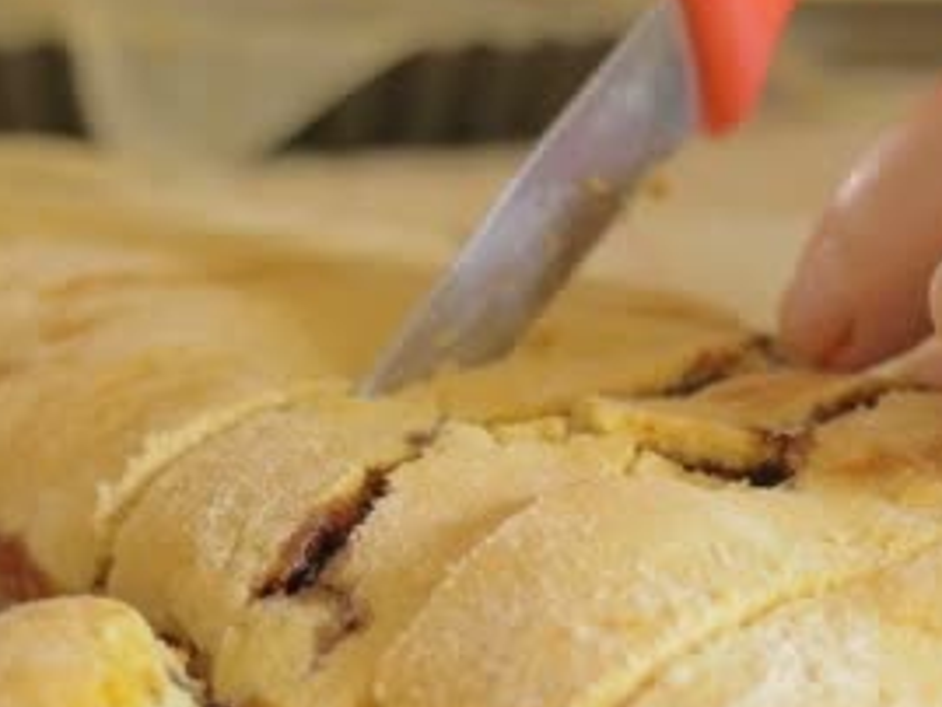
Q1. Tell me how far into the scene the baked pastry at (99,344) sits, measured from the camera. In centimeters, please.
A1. 30.4 cm.

